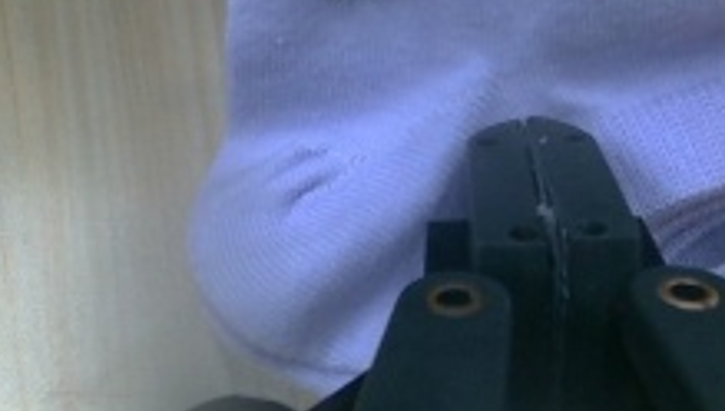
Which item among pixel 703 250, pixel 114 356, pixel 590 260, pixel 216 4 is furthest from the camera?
pixel 216 4

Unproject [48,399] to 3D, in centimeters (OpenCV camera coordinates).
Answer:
(-5.2, 3.2, 13.3)

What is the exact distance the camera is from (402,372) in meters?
0.06

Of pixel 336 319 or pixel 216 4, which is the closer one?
pixel 336 319

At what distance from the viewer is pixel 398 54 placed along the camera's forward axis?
0.329 ft

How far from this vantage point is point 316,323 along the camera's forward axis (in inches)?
3.86

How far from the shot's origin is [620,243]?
0.07 meters

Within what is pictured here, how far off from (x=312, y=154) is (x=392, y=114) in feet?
0.04

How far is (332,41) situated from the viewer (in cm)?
10.2

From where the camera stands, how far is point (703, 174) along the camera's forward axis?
84mm

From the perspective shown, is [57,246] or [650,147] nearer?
[650,147]

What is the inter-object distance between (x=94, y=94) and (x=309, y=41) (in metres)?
0.07

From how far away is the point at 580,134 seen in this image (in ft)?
0.27

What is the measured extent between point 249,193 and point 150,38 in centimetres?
7.8

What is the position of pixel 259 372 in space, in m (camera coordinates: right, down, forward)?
(-0.016, 0.027, 0.124)

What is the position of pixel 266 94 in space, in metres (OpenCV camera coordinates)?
(-0.012, -0.015, 0.097)

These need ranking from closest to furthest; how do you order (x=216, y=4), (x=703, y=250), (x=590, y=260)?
(x=590, y=260) < (x=703, y=250) < (x=216, y=4)

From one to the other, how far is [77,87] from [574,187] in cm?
12.3

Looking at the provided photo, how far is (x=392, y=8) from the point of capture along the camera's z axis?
0.10 metres

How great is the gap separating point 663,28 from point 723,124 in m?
0.01

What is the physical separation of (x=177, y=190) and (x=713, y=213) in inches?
3.84

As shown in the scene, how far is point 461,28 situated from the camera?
0.10m

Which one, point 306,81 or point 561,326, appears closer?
point 561,326
